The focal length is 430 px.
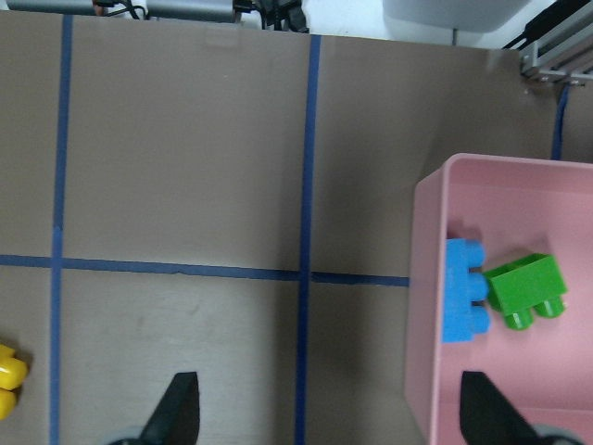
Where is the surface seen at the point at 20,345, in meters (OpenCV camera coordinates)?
(-0.271, 0.118, 0.417)

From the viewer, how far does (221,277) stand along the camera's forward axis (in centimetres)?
42.2

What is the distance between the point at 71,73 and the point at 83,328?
24.8 centimetres

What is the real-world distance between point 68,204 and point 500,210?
1.393 ft

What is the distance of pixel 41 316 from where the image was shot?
417 mm

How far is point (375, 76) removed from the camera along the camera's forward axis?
1.390 ft

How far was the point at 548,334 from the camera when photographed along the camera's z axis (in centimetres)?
43.0

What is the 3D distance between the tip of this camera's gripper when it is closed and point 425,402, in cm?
23.1

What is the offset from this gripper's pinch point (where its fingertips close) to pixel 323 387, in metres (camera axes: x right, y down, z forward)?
(0.012, 0.105, 0.265)

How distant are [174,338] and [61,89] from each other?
0.266 m

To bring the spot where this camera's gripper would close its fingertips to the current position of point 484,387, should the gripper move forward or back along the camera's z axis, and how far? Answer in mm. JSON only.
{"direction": "back", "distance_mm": 30}

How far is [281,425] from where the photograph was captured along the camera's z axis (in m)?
0.425

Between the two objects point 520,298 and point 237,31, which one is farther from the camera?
point 237,31

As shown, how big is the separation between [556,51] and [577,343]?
0.927 feet

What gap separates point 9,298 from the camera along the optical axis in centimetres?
41.6

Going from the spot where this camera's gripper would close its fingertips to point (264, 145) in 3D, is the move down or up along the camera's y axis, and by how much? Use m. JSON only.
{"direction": "up", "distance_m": 0.135}

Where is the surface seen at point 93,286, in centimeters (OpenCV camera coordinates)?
(-20.0, 6.0, 41.8)

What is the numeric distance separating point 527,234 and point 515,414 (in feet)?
1.170

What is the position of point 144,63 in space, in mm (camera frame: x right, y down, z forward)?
(-151, -157, 418)

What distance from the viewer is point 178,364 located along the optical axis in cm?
42.1

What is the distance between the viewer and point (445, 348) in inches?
16.80

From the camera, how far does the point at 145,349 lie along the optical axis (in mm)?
420

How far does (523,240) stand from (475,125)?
12.4 cm
